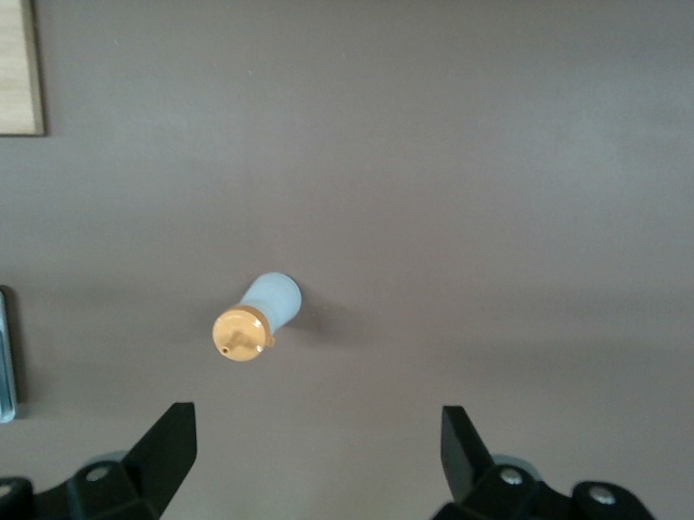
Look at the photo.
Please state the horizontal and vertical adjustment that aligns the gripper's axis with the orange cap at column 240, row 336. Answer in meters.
0.09 meters left / 0.04 meters down
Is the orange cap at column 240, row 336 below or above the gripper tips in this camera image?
above
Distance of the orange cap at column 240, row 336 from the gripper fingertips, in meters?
0.26 meters
